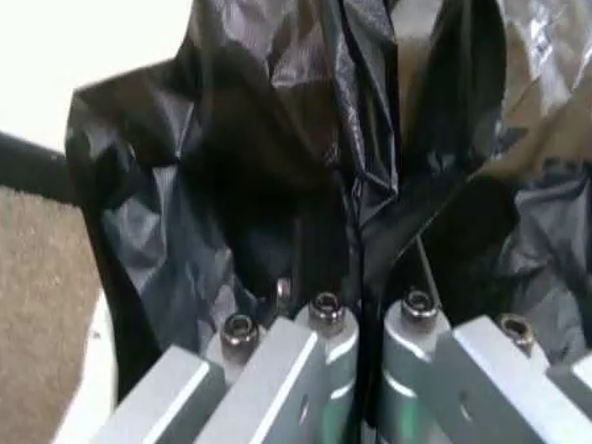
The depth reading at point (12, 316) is 42.5 cm.
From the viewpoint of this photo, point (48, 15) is 40.1 cm away.
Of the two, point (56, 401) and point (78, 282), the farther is point (78, 282).
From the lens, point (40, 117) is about 46.3 cm away.
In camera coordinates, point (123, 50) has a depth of 43.9 cm.
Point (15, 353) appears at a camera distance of 41.1 cm.
